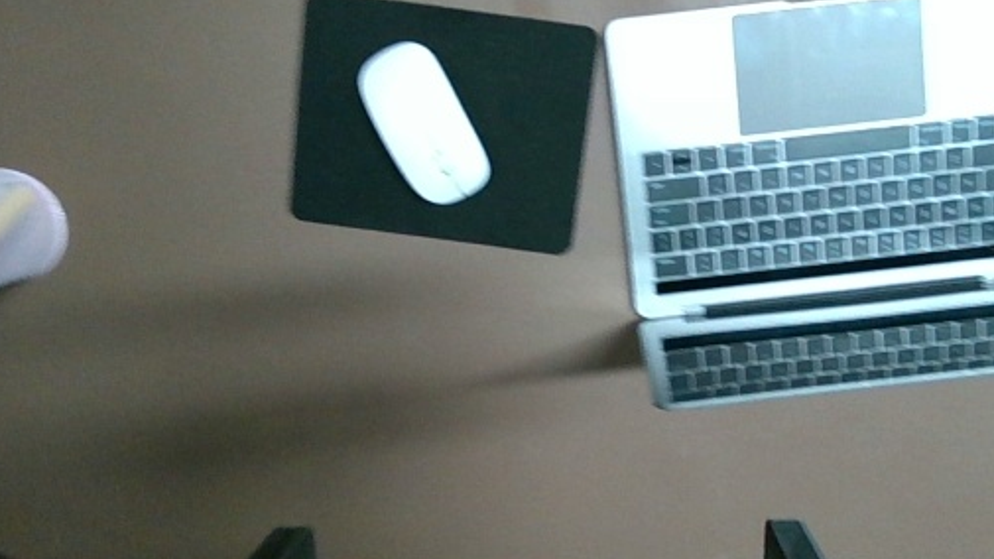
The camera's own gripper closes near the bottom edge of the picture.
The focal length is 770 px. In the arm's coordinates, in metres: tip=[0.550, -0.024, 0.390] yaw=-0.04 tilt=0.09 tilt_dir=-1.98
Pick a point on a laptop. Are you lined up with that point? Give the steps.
Laptop: pixel (833, 160)
Spot straight below the gripper: (595, 247)
Offset right in the image ≈ 0.169 m
Offset up in the image ≈ 0.060 m
Image right, in the arm's axes = (cos(yaw), sin(yaw)) = (cos(-0.04), sin(-0.04)) = (0.999, -0.040)
Image up, in the arm's axes = (-sin(yaw), cos(yaw)) = (0.040, 0.999)
Move = offset right × image right + offset up × image up = 0.169 × (0.999, -0.040) + 0.060 × (0.040, 0.999) = (0.171, 0.053) m
New position = tip + move = (0.550, -0.024) + (0.171, 0.053) = (0.721, 0.029) m
Distance to move = √(0.171² + 0.053²) = 0.179 m
Lined up (within 0.02 m)? 0.179 ≥ 0.02, so no
